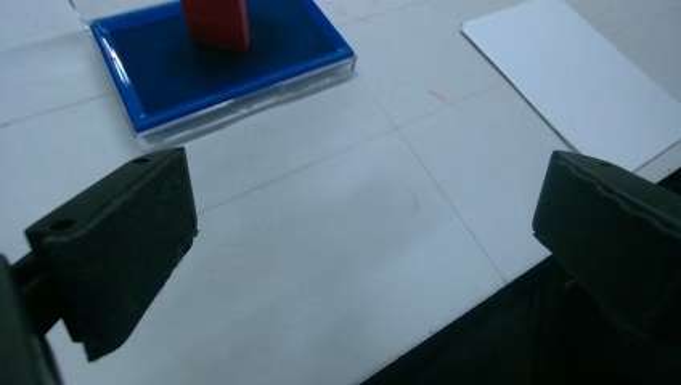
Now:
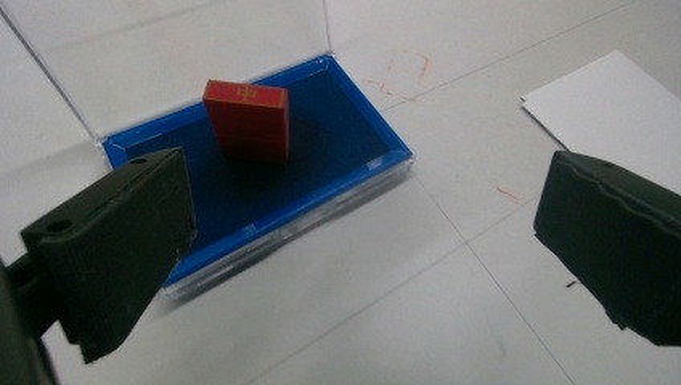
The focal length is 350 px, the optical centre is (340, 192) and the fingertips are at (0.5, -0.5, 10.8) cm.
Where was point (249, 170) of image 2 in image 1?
[214, 56]
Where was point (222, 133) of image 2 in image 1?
[190, 16]
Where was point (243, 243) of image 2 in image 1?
[205, 106]
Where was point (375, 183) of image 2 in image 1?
[322, 74]
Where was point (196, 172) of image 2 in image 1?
[169, 54]
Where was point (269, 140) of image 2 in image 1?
[228, 23]
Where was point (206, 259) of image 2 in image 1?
[172, 114]
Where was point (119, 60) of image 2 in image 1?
out of view
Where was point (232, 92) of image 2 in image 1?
out of view
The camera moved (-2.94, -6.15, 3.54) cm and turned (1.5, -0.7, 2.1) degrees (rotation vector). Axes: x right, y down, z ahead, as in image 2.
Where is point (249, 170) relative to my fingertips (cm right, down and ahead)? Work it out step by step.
Match in image 1: (214, 56)
Lens distortion: small
With the camera's turn undone = (214, 56) rotated by (-1.5, 0.7, -2.1) degrees = (215, 72)
Parallax in y = 72 - 170 = -98 px
Pixels from centre = 72 - 192 = -120 px
Depth = (focal length * move down - pixels from centre * move ahead) / parallax = (350 * (-6.15) - (-120) * 3.54) / (-98) = (-2152.5 - (-424.8)) / (-98) = -1727.7 / (-98) = 17.6 cm
Right of the camera = (x - centre x) * depth / focal length = (249 - 340) * 17.6 / 350 = -4.6 cm
Down from the camera = (y - centre y) * depth / focal length = (170 - 192) * 17.6 / 350 = -1.1 cm
Offset = (right, down, depth) - fingertips = (-4.6, -1.1, 17.6) - (0.5, -0.5, 10.8) = (-5.1, -0.6, 6.8) cm
Would closing now pinch that exact spot? no
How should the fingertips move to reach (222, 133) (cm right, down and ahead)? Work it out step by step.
Match in image 1: (190, 16)
Lens distortion: small
With the camera's turn undone = (190, 16) rotated by (-1.5, 0.7, -2.1) degrees = (191, 34)
Parallax in y = 34 - 133 = -99 px
Pixels from centre = 34 - 192 = -158 px
Depth = (focal length * move down - pixels from centre * move ahead) / parallax = (350 * (-6.15) - (-158) * 3.54) / (-99) = (-2152.5 - (-559.32)) / (-99) = -1593.18 / (-99) = 16.1 cm
Right of the camera = (x - centre x) * depth / focal length = (222 - 340) * 16.1 / 350 = -5.4 cm
Down from the camera = (y - centre y) * depth / focal length = (133 - 192) * 16.1 / 350 = -2.7 cm
Offset = (right, down, depth) - fingertips = (-5.4, -2.7, 16.1) - (0.5, -0.5, 10.8) = (-5.9, -2.2, 5.3) cm
Would closing now pinch that exact spot? no
